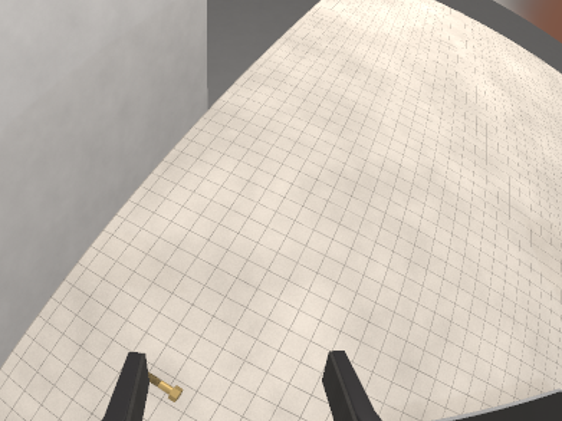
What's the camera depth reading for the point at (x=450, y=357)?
Maybe 17.5 centimeters.
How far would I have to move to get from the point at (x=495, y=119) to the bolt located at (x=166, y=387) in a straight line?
About 35.0 centimeters apart.
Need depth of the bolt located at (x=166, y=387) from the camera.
Estimated at 14.0 centimeters.
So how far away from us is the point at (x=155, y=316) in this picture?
Approximately 16.2 centimeters.
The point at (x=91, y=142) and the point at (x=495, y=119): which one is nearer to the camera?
That's the point at (x=495, y=119).
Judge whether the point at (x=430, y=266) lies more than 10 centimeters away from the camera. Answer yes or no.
Yes
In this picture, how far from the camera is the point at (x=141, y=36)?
That's 53.1 centimeters.
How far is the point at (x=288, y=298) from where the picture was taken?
Somewhere near 17.9 centimeters.
